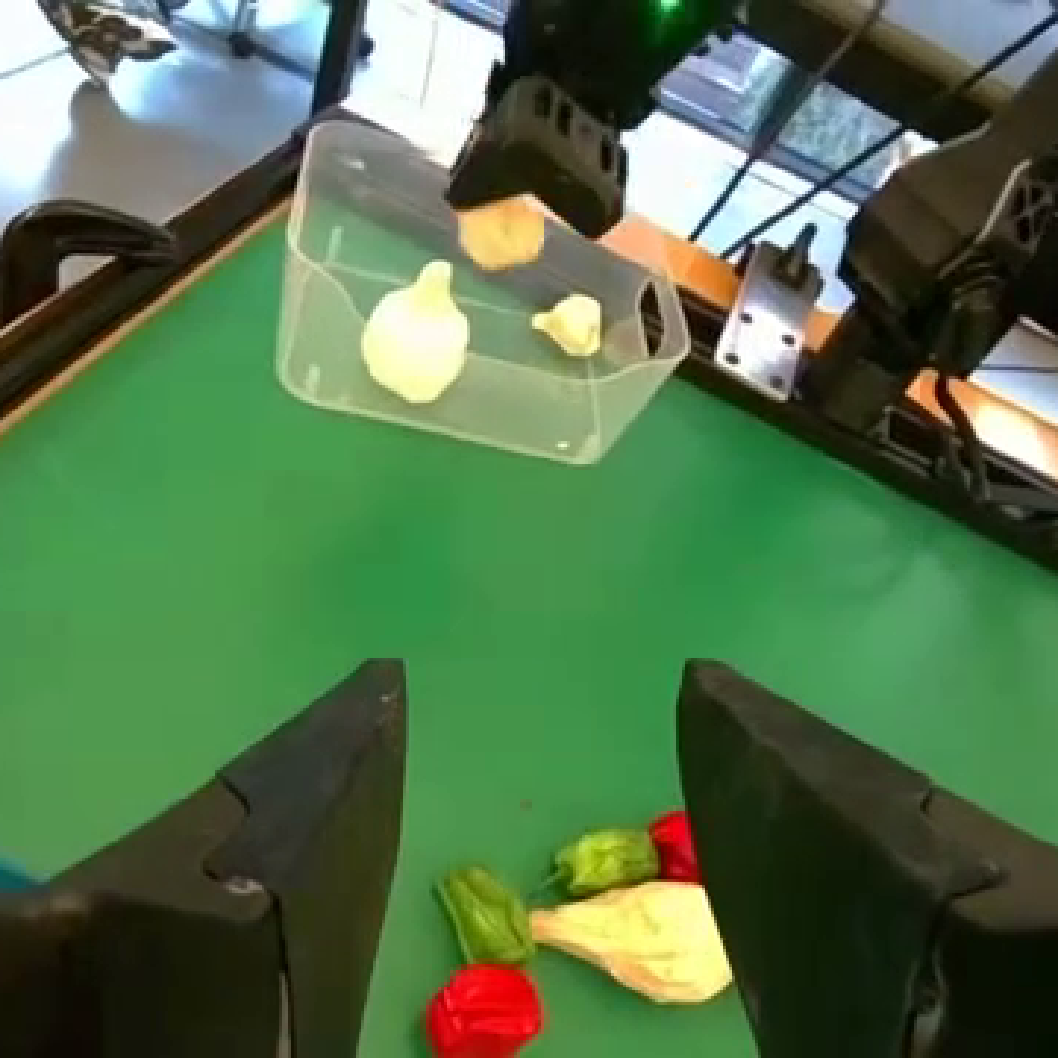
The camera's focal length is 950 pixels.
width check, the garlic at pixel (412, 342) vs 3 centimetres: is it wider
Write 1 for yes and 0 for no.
1
